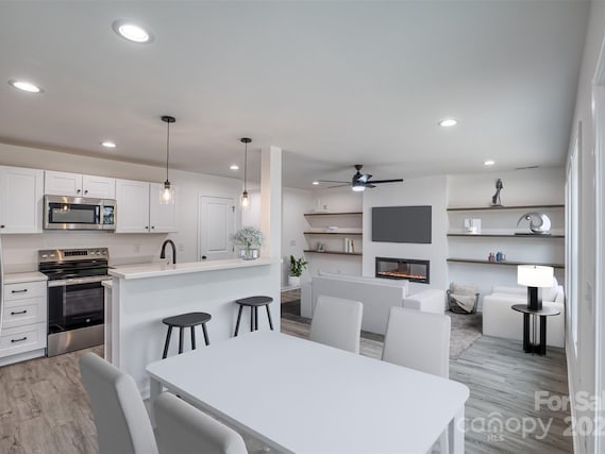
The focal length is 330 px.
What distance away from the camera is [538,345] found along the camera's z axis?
4.13m

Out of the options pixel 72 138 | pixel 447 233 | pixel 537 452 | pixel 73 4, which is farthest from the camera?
pixel 447 233

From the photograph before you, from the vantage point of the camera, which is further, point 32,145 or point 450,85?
point 32,145

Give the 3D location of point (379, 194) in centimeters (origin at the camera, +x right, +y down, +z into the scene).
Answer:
(171, -73, 748)

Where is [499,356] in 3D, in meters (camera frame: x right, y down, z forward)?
(2.31, 1.53, 3.92)

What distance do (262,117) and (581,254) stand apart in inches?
103

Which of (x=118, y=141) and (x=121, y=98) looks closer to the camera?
(x=121, y=98)

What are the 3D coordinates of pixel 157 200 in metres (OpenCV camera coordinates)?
(-2.25, -0.41, 5.21)

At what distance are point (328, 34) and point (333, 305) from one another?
1.81m

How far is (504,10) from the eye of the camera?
1555 millimetres

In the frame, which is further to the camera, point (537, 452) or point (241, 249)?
point (241, 249)

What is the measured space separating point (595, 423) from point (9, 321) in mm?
4942

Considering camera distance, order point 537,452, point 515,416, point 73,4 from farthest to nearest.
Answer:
point 515,416 → point 537,452 → point 73,4

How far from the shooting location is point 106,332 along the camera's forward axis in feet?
10.3

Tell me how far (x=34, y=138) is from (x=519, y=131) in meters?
5.31

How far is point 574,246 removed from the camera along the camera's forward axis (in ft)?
11.2

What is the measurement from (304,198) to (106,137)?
18.5 feet

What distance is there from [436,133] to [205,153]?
114 inches

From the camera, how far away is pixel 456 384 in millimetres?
1654

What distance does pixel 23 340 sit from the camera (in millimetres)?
3754

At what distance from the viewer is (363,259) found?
7712 millimetres

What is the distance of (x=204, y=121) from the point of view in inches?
126

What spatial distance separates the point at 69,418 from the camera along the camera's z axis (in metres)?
2.65
